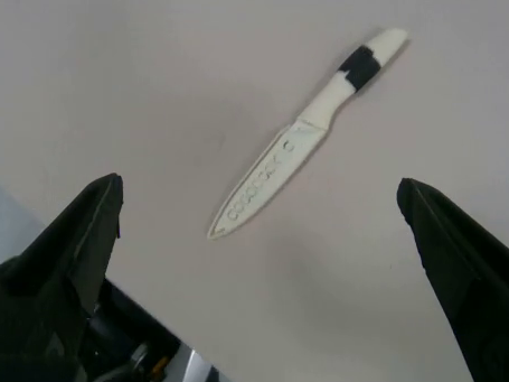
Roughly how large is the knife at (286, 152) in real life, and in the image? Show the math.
Physical size ≈ 21.8 cm
Opposite edges: (212, 238), (395, 28)
Size in pixels = √((395 - 212)² + (238 - 28)²) = 279 px
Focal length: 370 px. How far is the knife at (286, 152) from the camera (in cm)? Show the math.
Distance from the camera = focal length × physical size / size in pixels = 370 × 21.8 / 279 = 28.9 cm
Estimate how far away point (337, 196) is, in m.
0.275
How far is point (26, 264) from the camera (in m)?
0.079
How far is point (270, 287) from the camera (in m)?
0.268
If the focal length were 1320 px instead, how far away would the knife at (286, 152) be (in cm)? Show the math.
Distance from the camera = focal length × physical size / size in pixels = 1320 × 21.8 / 279 = 103.1 cm
